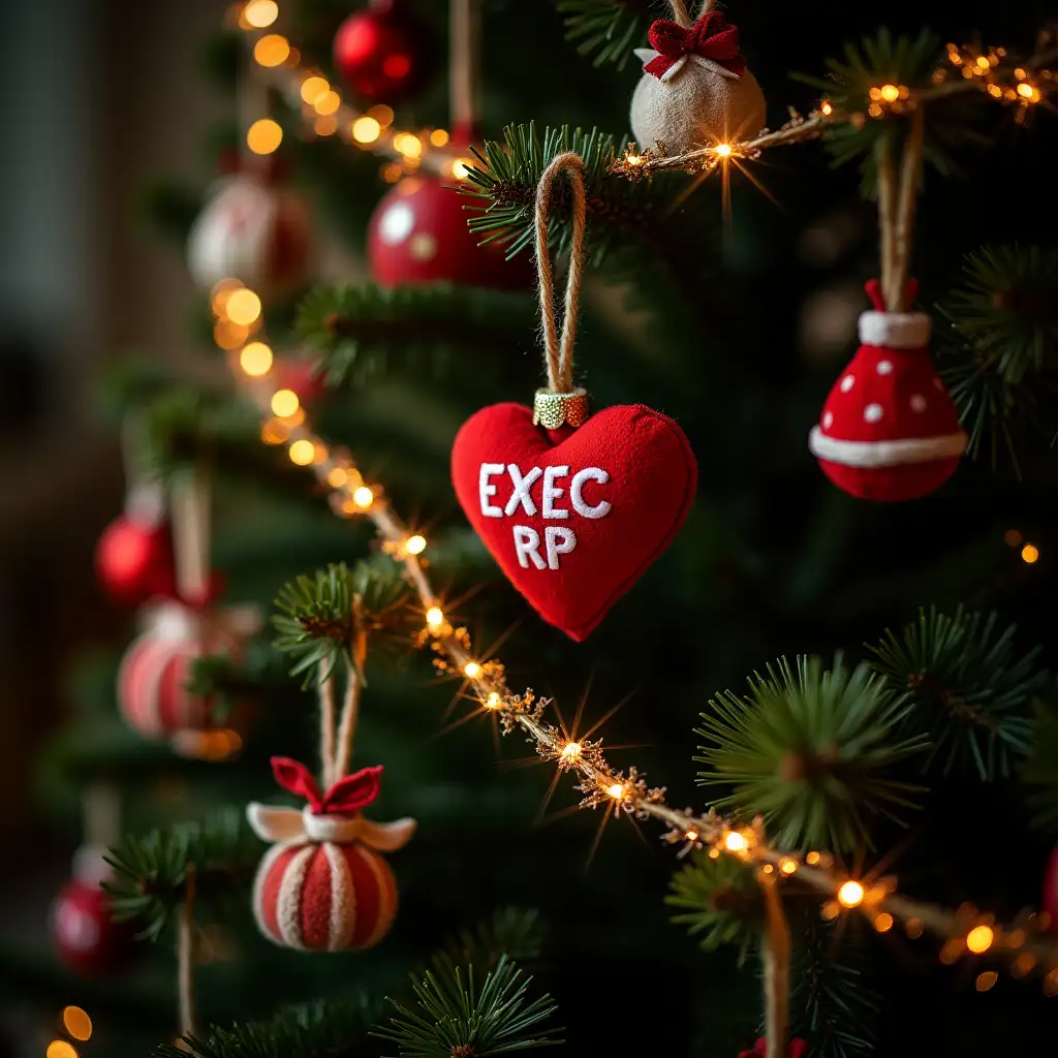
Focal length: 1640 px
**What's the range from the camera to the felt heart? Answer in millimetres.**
562

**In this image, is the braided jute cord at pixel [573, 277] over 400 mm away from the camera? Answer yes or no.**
Yes

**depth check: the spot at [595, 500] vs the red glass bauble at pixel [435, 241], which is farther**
red glass bauble at pixel [435, 241]

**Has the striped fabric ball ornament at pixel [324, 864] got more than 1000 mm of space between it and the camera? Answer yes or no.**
No

